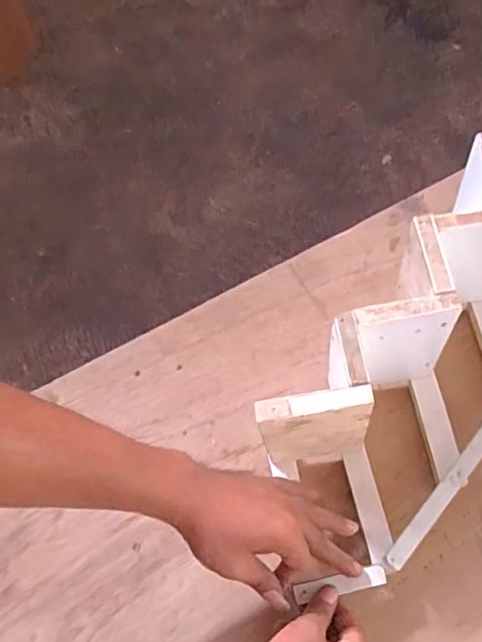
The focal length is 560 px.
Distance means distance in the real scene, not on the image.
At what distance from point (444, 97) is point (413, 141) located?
146 mm

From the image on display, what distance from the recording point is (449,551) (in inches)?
20.51

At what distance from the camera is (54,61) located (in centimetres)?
179.8

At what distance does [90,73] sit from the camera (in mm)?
1773

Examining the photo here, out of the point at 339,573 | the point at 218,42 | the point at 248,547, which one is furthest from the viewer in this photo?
the point at 218,42

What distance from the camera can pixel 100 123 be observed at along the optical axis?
1.735 m

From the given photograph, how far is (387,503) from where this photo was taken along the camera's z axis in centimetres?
56.1

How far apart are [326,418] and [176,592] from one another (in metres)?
0.246

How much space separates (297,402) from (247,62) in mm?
1461

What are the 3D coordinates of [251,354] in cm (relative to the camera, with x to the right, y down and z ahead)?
(1.7, 4.2, 62.2)

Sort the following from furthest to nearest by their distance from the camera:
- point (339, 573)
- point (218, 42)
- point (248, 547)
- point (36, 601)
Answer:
point (218, 42), point (36, 601), point (339, 573), point (248, 547)

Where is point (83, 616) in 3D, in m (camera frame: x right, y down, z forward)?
(-0.148, 0.288, 0.536)

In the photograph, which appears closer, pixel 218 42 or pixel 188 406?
pixel 188 406

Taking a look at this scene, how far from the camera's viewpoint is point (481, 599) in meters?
0.499

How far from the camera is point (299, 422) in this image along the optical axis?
0.449 m

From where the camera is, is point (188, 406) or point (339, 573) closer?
point (339, 573)

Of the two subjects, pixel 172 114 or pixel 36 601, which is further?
pixel 172 114

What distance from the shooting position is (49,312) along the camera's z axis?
5.150ft

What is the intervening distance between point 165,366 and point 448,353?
321 millimetres

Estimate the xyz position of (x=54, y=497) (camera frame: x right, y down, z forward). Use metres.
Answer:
(-0.128, 0.129, 0.405)

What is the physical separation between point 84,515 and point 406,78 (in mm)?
1489

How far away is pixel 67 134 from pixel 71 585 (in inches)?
55.56

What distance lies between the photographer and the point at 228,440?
0.593m
